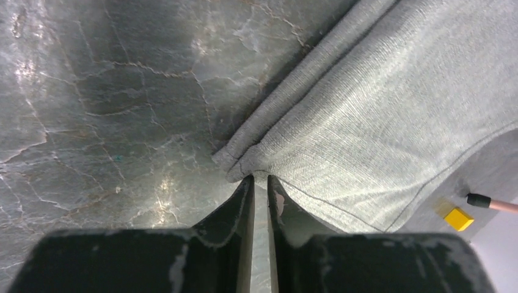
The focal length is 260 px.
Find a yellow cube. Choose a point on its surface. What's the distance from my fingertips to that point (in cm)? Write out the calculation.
Where the fingertips would meet: pixel (259, 180), depth ≈ 14.9 cm
Yellow cube: pixel (459, 220), depth ≈ 41.0 cm
Forward = object depth - fingertip depth = 41.0 - 14.9 = 26.1 cm
Right of the fingertips ≈ 31.0 cm
Down from the fingertips ≈ 9.6 cm
Distance = √(forward² + right² + down²) = √(26.1² + 31.0² + 9.6²) = 41.6 cm
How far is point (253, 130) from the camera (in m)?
0.13
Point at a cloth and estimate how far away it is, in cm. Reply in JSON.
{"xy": [396, 99], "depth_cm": 16.9}
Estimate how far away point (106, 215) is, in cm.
12.9
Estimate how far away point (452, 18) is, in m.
0.15
